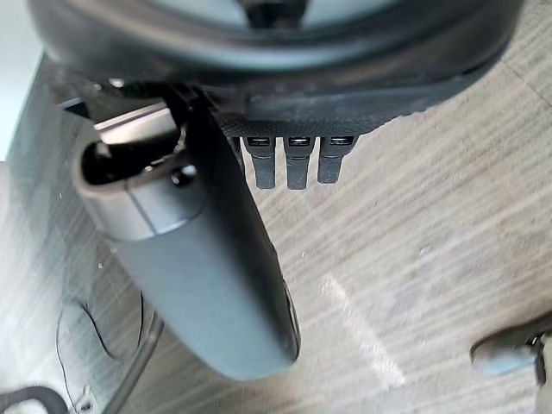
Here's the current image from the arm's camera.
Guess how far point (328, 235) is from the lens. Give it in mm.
648 mm
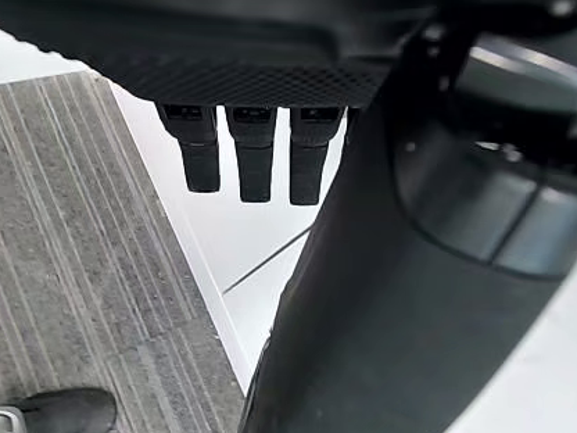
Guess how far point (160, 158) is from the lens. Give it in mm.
577 mm
